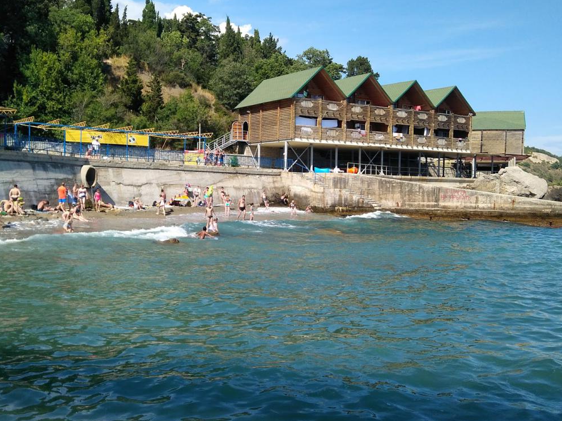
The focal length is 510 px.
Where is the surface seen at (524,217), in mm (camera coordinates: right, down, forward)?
(16231, 469, 34339)

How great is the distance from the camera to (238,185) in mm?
34729

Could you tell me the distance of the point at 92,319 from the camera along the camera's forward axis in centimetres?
951

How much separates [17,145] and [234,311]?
67.2 feet

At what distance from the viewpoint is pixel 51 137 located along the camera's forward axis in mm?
34482

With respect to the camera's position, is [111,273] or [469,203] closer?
[111,273]

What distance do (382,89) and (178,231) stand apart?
26.9m

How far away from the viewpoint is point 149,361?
7584 mm

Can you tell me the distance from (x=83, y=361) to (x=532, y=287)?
12139mm

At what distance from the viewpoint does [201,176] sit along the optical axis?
3285 cm

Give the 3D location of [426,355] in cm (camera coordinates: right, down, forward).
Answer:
(239, 239, 842)

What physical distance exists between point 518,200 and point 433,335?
96.5ft

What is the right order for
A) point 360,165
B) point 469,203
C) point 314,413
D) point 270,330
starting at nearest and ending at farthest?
point 314,413
point 270,330
point 469,203
point 360,165

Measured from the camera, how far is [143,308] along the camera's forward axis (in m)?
10.4

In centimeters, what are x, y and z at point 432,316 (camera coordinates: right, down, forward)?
(320, 223, 1084)

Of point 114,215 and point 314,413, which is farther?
point 114,215

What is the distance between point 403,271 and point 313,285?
12.3ft

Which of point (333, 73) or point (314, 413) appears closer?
point (314, 413)

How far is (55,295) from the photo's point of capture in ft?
36.3

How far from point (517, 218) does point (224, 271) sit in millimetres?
26505

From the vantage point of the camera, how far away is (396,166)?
49.3 m

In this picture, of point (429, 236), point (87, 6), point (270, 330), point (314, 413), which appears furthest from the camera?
point (87, 6)

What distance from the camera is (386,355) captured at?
837 centimetres
